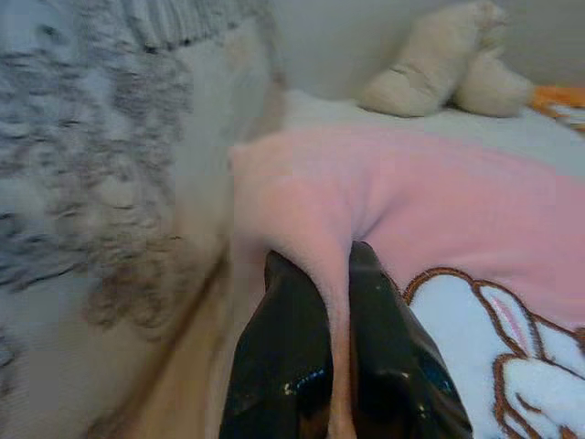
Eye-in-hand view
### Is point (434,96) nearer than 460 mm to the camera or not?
no

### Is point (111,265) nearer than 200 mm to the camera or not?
no

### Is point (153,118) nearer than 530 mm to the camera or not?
yes

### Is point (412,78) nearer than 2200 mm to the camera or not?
yes

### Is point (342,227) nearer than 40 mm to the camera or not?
no

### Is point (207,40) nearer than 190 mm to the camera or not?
no

